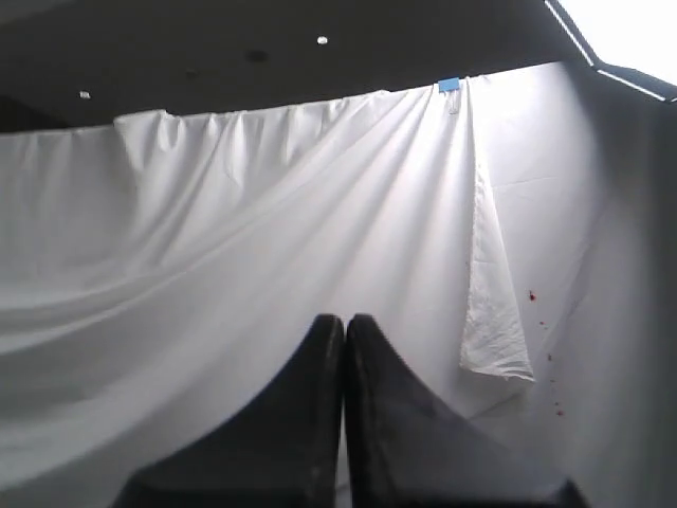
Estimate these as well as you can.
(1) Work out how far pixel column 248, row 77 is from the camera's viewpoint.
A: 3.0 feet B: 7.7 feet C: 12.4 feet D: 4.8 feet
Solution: C
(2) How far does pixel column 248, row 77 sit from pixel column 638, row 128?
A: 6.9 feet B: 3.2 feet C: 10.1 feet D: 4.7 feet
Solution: C
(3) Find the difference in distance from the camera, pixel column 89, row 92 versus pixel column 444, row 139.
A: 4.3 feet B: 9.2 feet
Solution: B
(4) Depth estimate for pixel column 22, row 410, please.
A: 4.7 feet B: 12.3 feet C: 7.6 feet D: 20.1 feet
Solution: A
